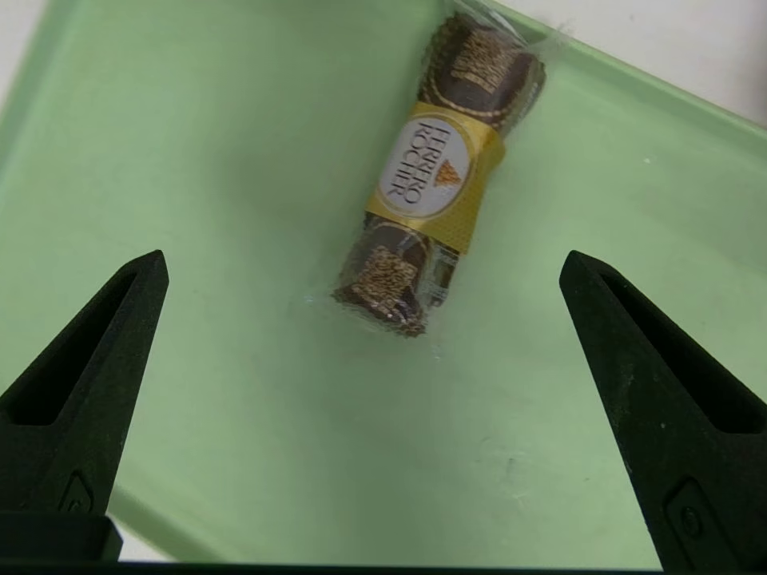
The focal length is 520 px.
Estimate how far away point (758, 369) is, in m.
0.194
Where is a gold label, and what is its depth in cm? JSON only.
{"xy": [446, 156], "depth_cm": 17.5}
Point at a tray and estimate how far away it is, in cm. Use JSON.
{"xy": [329, 448], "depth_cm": 22.5}
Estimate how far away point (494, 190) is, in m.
0.208
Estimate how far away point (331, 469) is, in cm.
22.5
